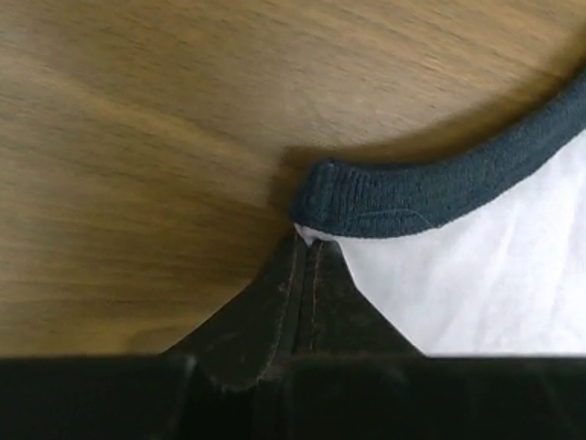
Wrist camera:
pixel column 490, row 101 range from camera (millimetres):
155
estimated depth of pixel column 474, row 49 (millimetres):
149
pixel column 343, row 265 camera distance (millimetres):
119
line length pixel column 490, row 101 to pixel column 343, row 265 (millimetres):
69
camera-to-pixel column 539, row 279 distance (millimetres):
175
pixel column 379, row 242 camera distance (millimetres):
158
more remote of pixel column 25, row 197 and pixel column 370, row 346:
pixel column 25, row 197
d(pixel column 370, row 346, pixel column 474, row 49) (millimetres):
99
